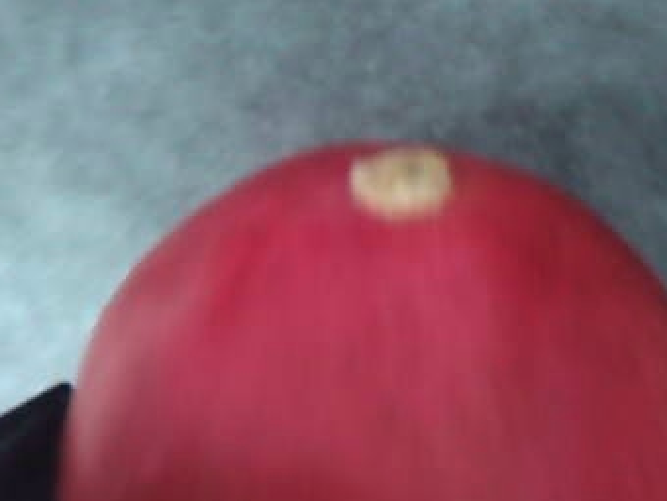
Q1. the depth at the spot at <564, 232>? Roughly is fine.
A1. 0.09 m

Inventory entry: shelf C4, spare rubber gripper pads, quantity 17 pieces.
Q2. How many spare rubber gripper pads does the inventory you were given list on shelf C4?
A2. The inventory lists 17 pieces on shelf C4.

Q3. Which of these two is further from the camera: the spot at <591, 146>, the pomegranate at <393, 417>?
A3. the spot at <591, 146>

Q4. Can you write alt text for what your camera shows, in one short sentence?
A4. A blurry close-up of a smooth, round red fruit with a pale tan spot, against a mottled grey background.

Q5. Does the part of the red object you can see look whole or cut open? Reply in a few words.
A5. Whole, not cut open

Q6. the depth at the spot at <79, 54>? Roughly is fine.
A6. 0.15 m

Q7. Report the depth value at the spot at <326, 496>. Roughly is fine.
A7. 0.07 m

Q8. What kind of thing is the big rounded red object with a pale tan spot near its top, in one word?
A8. Fruit

